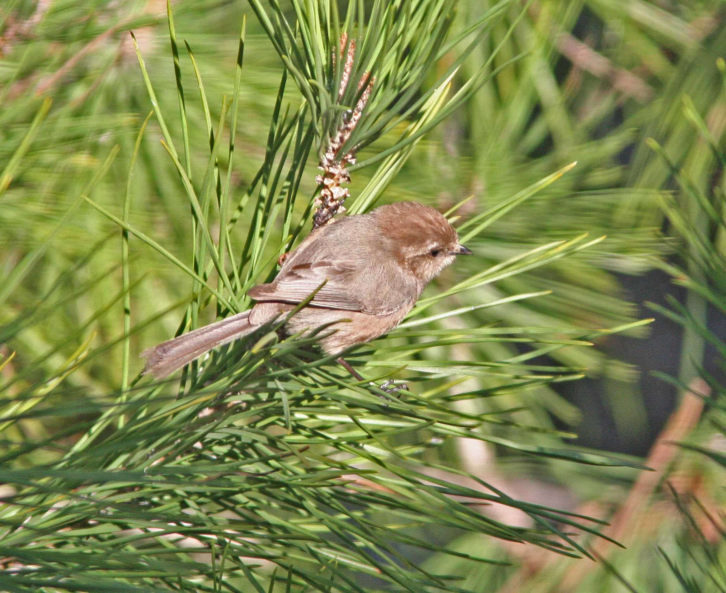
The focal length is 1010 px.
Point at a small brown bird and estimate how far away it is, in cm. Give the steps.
Position in the image: (350, 288)
Edges: (144, 370), (455, 230)
Apparent size = √((455 − 144)² + (370 − 230)²) = 341 px
Actual size ≈ 10.0 cm
Distance from the camera = focal length × actual size ÷ apparent size = 1010 × 10.0 ÷ 341 = 29.6 cm
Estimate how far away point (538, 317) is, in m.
0.28
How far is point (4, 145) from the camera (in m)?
0.23
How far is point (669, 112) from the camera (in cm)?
26.4
